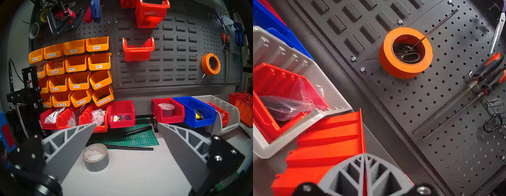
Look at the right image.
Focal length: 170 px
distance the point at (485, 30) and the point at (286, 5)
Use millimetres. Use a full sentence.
In the real scene, the point at (485, 30) and the point at (286, 5) are separated by 553 millimeters, point to point.
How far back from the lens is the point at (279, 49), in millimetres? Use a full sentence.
Relative to the camera, the point at (279, 49) sits at a depth of 238 millimeters.
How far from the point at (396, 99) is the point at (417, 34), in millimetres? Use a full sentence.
The Euclidean distance from the point at (417, 34) to the point at (396, 99) measures 160 millimeters.
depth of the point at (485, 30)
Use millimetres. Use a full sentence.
Seen from the camera, the point at (485, 30) lies at a depth of 436 millimeters.
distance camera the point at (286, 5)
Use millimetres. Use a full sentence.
Along the camera's viewing axis, the point at (286, 5) is 418 millimeters out.
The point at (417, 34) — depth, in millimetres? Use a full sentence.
Measured from the camera, the point at (417, 34) is 383 millimeters away.
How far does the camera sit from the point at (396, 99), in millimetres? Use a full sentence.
The estimated depth of the point at (396, 99) from the camera is 412 millimeters.
